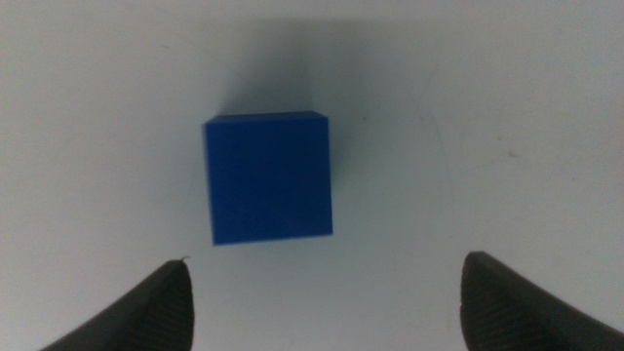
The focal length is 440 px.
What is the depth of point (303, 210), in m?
0.180
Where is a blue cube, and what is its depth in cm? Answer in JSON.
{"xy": [268, 177], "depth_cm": 17.7}
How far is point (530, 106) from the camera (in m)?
0.242
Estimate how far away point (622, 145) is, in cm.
25.4
